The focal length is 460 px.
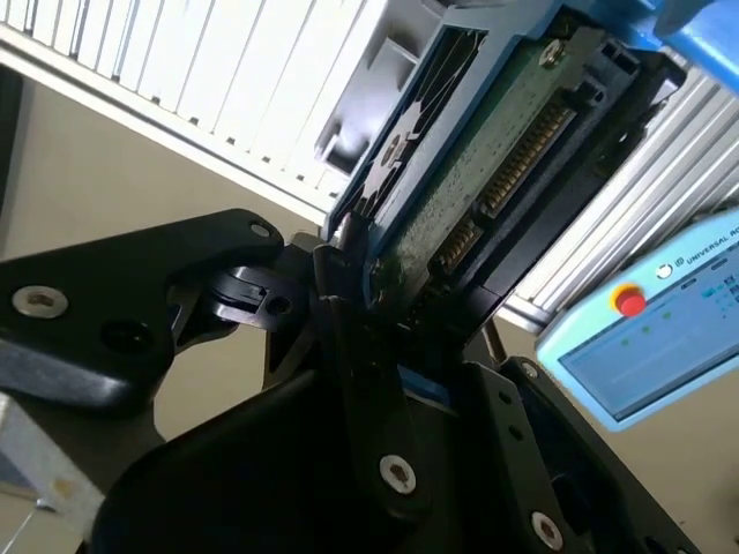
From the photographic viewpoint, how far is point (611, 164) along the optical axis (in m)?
0.09

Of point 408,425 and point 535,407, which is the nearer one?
point 408,425

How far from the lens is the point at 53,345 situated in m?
0.06

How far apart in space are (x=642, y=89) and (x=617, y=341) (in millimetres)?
542

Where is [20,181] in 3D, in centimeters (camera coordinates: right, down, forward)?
(-105.3, -28.2, 137.1)

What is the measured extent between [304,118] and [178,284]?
1.348 ft

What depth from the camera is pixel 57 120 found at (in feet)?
4.16

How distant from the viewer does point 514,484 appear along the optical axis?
0.249 feet

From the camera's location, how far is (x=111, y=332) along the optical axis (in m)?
0.07

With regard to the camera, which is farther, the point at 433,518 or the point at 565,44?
the point at 565,44

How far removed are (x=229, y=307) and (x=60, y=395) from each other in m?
0.05

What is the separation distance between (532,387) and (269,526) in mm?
76

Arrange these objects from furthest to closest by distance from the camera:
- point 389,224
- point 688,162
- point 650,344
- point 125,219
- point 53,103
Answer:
point 125,219 → point 53,103 → point 650,344 → point 688,162 → point 389,224

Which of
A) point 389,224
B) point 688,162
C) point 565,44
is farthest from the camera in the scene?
point 688,162

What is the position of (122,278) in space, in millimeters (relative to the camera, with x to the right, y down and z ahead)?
(-43, 1, 80)

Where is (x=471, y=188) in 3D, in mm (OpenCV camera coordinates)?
(24, -20, 104)

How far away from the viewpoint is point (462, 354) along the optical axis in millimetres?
115

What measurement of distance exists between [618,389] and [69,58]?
0.73 metres

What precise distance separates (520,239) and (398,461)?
5.5 centimetres

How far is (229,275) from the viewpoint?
0.344 ft

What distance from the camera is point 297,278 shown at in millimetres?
114

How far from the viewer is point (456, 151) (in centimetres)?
11.6

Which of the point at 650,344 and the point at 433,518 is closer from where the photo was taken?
the point at 433,518
